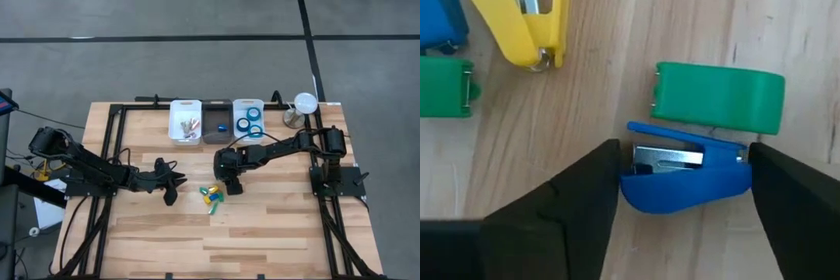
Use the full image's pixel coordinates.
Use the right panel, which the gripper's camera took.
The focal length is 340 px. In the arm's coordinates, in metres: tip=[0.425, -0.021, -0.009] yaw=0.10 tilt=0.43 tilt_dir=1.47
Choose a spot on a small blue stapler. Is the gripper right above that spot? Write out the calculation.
Small blue stapler: at (686, 174)
Where the gripper would land: (686, 154)
Gap right in the picture ≈ -0.002 m
Gap up in the picture ≈ -0.005 m
Picture right, in the arm's axes = (cos(yaw), sin(yaw)) = (cos(0.10), sin(0.10)) = (0.995, 0.100)
Picture up, in the arm's axes = (-sin(yaw), cos(yaw)) = (-0.100, 0.995)
Move = gap right × picture right + gap up × picture up = -0.002 × (0.995, 0.100) + (-0.005) × (-0.100, 0.995) = (-0.001, -0.005) m
New position = tip + move = (0.425, -0.021) + (-0.001, -0.005) = (0.424, -0.026) m
Length of the move = √((-0.001)² + (-0.005)²) = 0.005 m
Lined up (within 0.02 m)? 0.005 < 0.02, so yes
